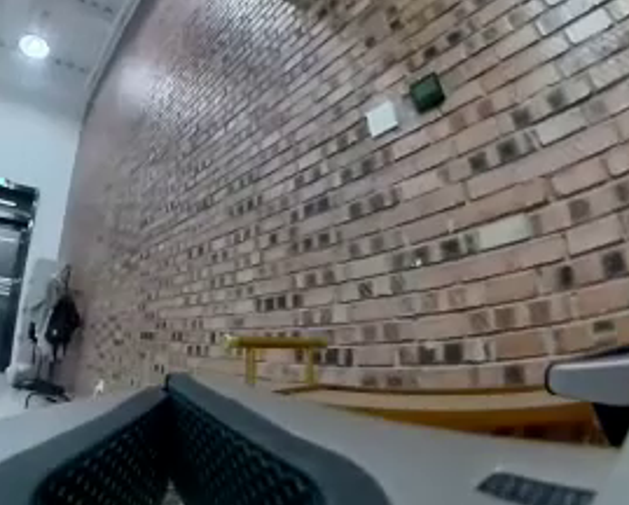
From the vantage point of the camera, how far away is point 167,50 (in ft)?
8.199

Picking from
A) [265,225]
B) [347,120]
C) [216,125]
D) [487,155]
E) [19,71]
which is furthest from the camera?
[19,71]

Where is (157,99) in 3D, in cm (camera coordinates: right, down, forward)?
(-117.8, -123.8, 245.5)

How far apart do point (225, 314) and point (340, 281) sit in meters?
0.571

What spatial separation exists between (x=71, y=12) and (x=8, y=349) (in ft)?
17.835

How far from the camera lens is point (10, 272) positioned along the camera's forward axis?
3865mm

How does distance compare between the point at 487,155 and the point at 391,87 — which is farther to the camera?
the point at 391,87

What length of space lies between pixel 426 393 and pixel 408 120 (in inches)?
27.89

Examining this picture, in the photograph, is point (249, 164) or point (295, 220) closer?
point (295, 220)

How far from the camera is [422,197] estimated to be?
3.199 feet

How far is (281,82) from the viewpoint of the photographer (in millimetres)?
1420

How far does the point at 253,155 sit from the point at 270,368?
863 mm

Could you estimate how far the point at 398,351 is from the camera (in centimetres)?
95.2

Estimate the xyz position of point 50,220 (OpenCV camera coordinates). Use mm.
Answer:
(-3985, -417, 4365)

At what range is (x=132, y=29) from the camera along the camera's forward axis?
367.5 cm

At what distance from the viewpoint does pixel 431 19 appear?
3.227 ft

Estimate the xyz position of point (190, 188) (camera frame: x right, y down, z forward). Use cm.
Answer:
(-65.9, -35.2, 183.4)

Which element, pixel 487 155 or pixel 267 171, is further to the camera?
pixel 267 171

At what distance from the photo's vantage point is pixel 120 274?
2.358 meters

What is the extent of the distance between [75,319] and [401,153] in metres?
3.195

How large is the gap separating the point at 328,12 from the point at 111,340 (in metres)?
2.449

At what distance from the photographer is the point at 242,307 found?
1383mm

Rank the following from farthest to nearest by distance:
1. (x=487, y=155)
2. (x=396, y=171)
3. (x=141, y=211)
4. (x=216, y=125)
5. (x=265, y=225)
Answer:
1. (x=141, y=211)
2. (x=216, y=125)
3. (x=265, y=225)
4. (x=396, y=171)
5. (x=487, y=155)
